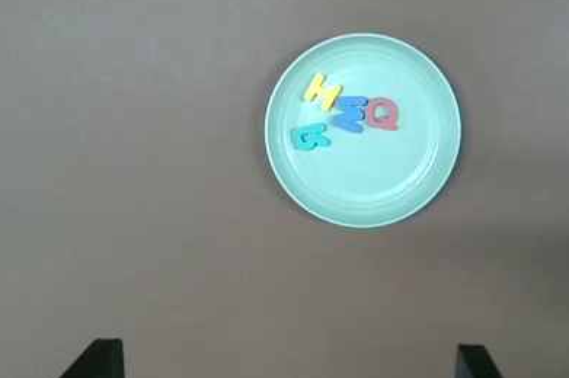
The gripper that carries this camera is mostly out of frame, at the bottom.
### Can you confirm the jaws are lined up with the round pale mint green plate at [374, 176] to within 1.8 inches? Yes or no?
No

### What is the projected distance from the fingertips to the round pale mint green plate at [374, 176] along the approach direction?
17.3 inches ahead.

